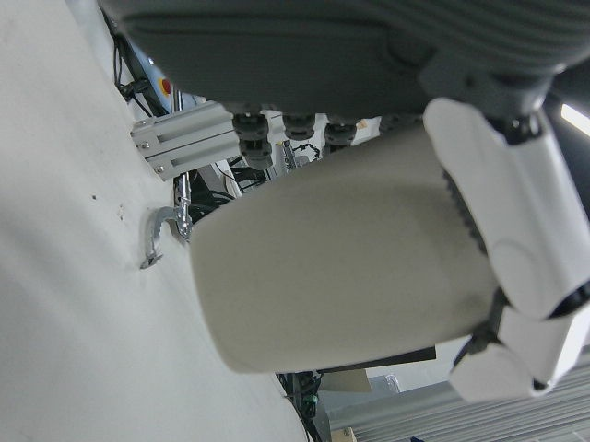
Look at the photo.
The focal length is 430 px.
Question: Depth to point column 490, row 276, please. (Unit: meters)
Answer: 0.103

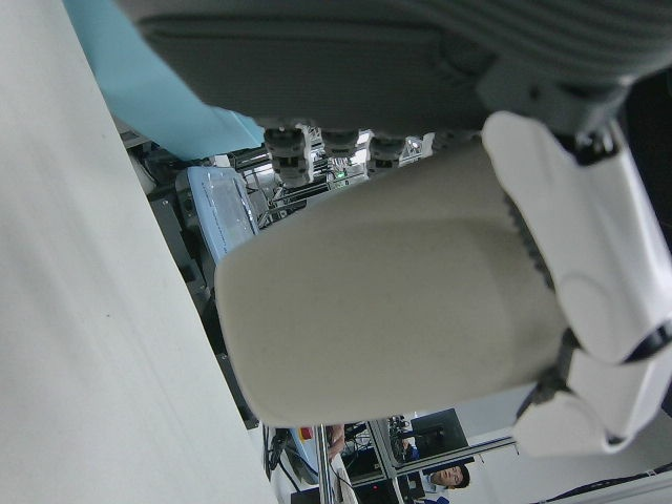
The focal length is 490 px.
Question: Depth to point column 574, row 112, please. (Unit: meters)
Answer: 0.066

